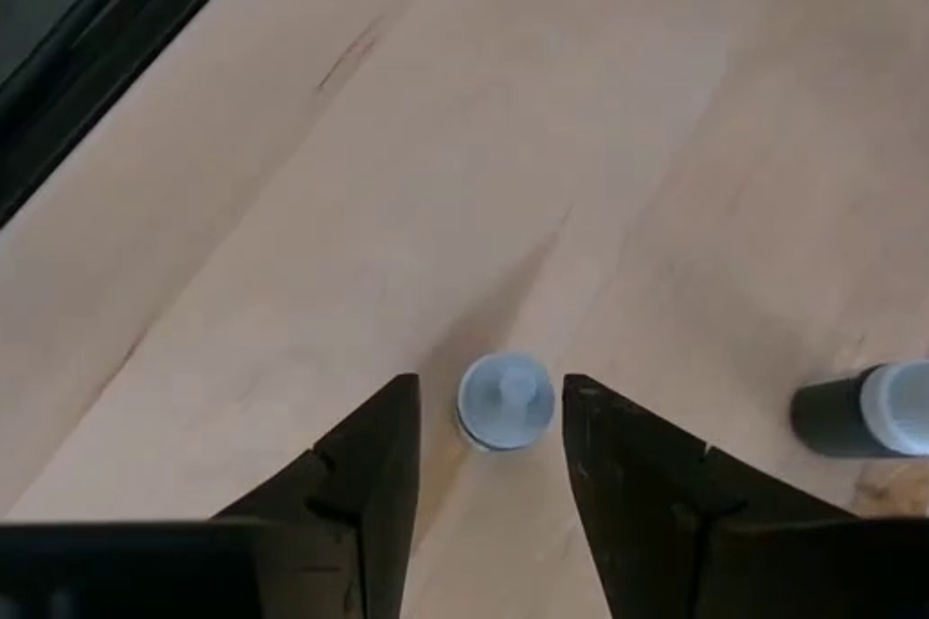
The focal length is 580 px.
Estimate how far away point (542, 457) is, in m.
0.134
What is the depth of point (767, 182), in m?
0.154
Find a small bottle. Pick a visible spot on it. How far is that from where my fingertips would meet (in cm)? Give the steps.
Where the fingertips would meet: pixel (499, 394), depth: about 10.9 cm
Small bottle: pixel (922, 409), depth: about 10.4 cm
Forward = object depth - fingertip depth = 10.4 - 10.9 = -0.5 cm
Right of the fingertips: about 7.6 cm
Down from the fingertips: about 0.2 cm
Total distance = sqrt(forward^2 + right^2 + down^2) = sqrt((-0.5)^2 + 7.6^2 + 0.2^2) = 7.6 cm
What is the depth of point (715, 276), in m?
0.146
